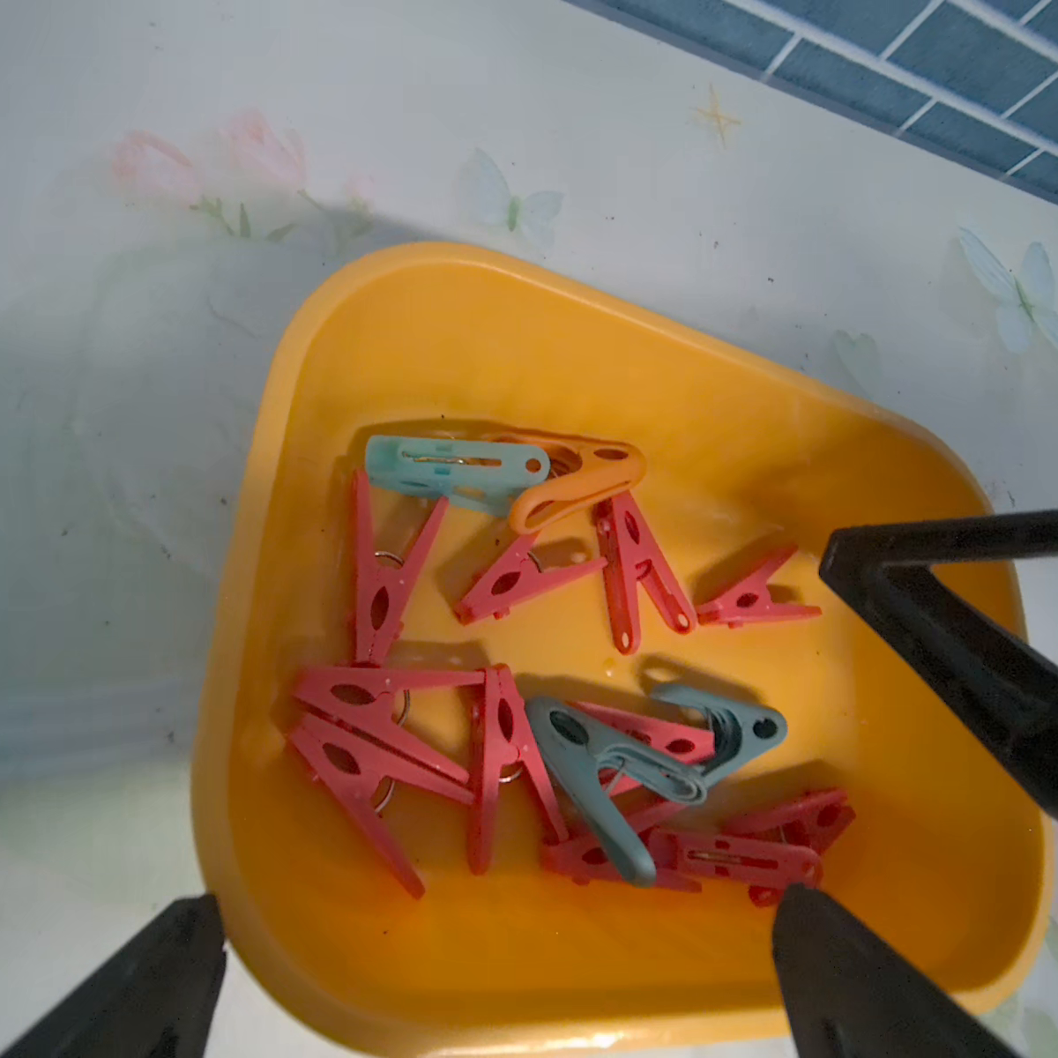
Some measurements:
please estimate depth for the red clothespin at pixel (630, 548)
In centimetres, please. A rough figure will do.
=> Close to 21 centimetres.
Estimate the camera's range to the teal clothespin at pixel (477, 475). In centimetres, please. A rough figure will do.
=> Approximately 19 centimetres.
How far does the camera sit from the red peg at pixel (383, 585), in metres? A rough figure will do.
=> I'd estimate 0.18 metres.
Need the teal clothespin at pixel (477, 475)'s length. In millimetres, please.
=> It measures roughly 56 millimetres.
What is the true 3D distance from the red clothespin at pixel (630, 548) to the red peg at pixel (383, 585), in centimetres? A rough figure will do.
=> They're about 9 centimetres apart.
